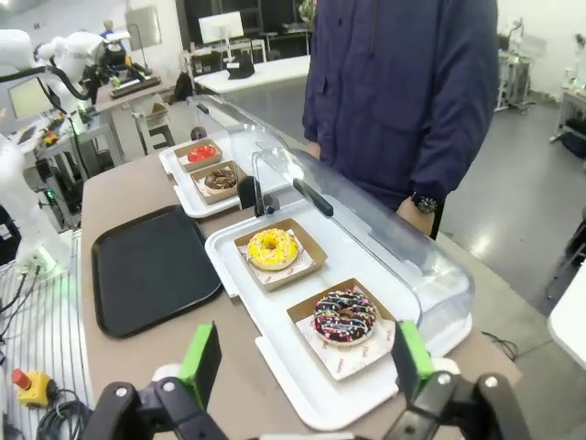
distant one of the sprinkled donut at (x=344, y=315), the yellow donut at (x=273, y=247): the yellow donut
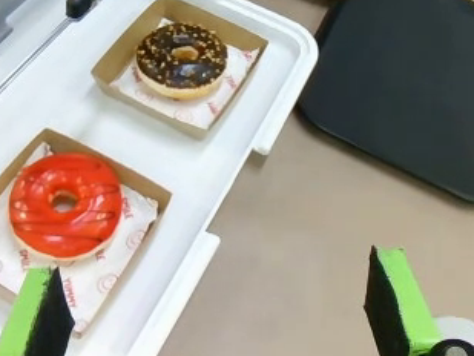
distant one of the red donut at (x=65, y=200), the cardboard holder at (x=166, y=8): the cardboard holder
